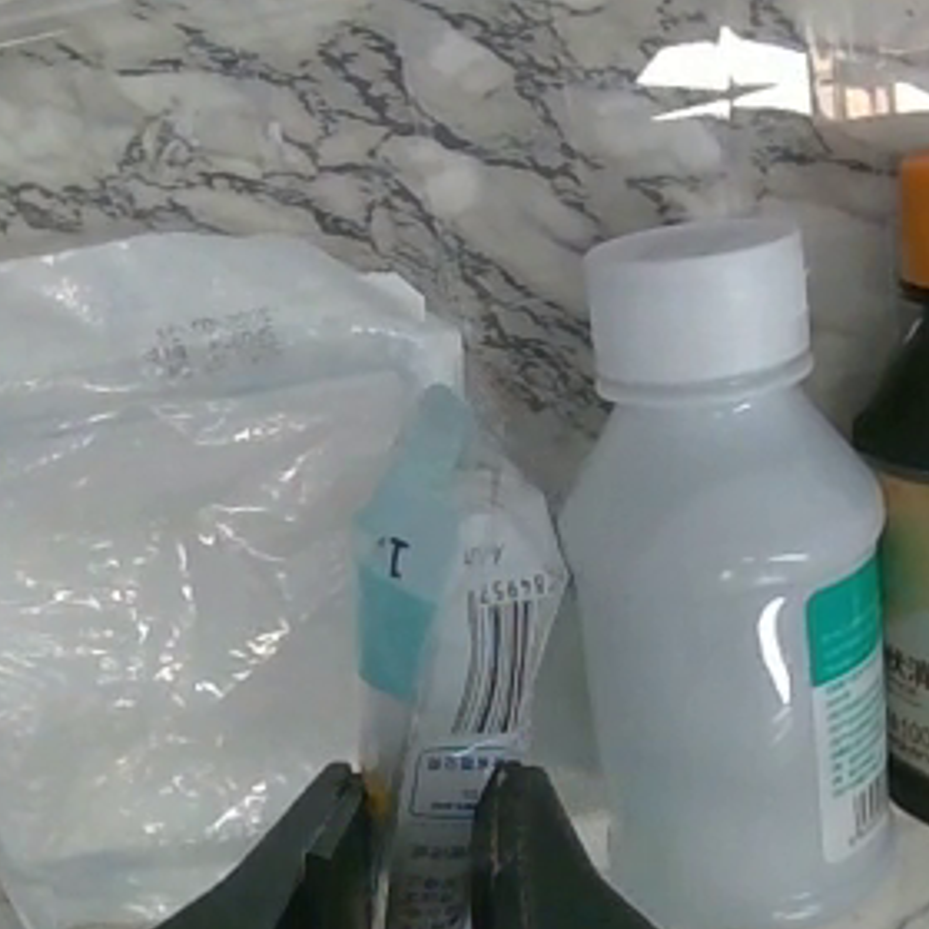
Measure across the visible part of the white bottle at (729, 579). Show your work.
Actual span ≈ 4.0 cm
Endpoints: (582, 601), (874, 559)
Apparent span = √((874 − 582)² + (601 − 559)²) = 295 px
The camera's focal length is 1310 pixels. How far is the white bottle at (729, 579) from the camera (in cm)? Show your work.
Distance from the camera = focal length × actual span ÷ apparent span = 1310 × 4.0 ÷ 295 = 17.8 cm
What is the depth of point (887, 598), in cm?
19.1
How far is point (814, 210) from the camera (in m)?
0.196
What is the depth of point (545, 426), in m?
0.204
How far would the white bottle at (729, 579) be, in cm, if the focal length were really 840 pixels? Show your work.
Distance from the camera = focal length × actual span ÷ apparent span = 840 × 4.0 ÷ 295 = 11.4 cm
